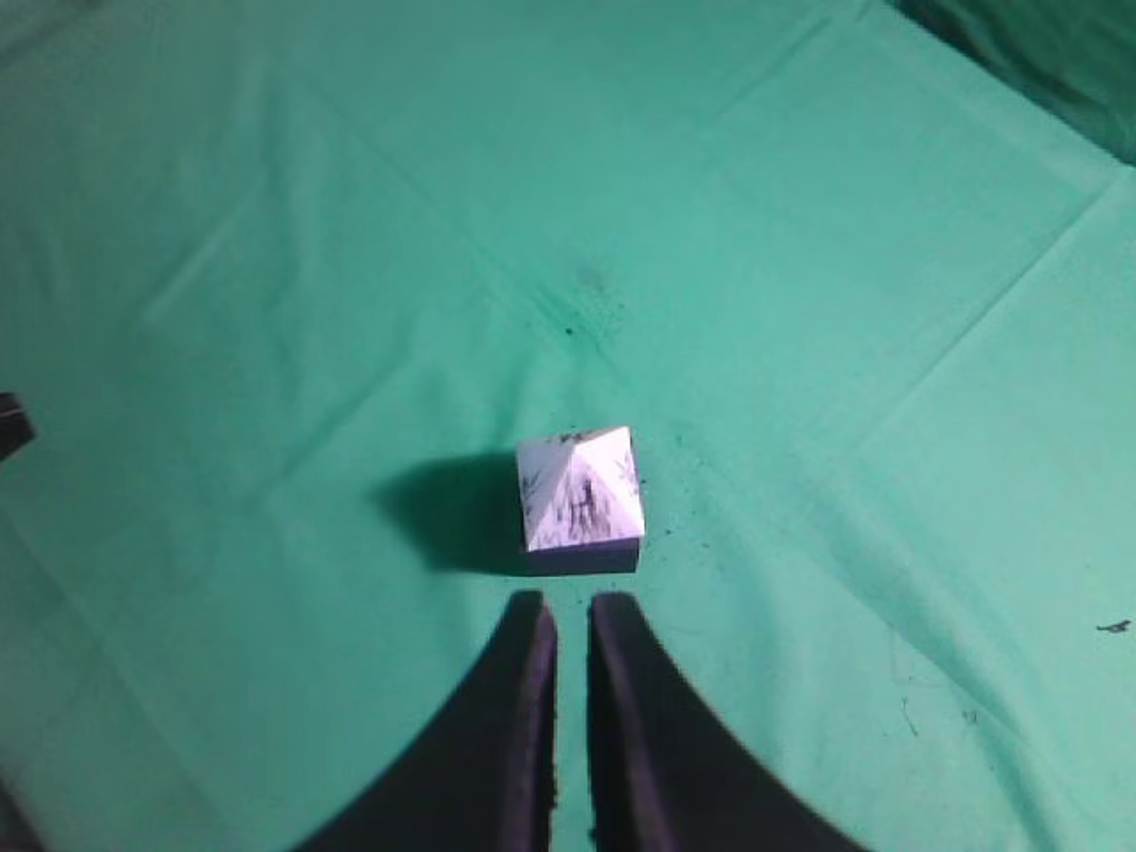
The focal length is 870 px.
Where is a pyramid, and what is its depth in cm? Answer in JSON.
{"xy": [581, 504], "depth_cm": 42.7}
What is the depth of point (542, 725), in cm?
9.3
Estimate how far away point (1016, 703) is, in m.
0.456
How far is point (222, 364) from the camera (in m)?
0.546
